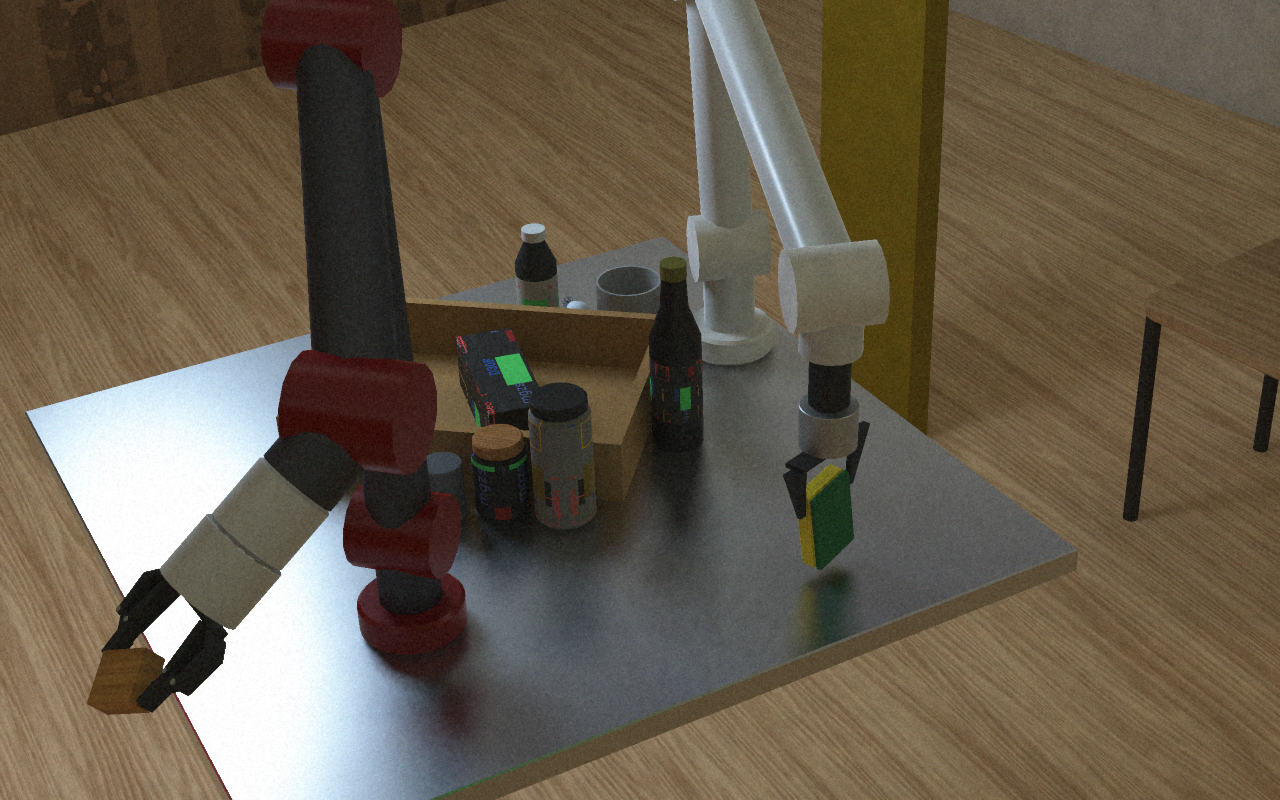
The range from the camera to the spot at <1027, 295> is 4.34 meters.
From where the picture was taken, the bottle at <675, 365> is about 2.13 meters away.
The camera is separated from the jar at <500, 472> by 2.05 meters.
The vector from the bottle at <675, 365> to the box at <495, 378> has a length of 0.22 meters.
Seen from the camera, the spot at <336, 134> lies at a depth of 1.50 meters.
